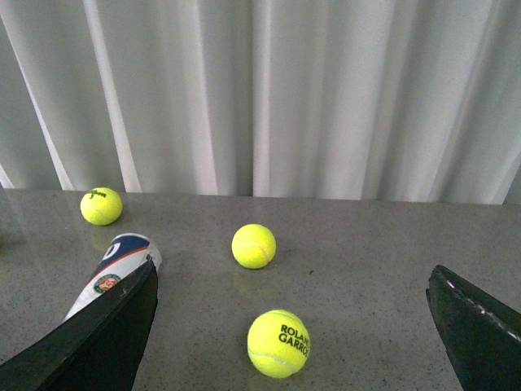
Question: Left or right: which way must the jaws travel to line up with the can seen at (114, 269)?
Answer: left

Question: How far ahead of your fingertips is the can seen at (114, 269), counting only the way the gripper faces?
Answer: 22.3 cm

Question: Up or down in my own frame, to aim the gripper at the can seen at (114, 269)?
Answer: down

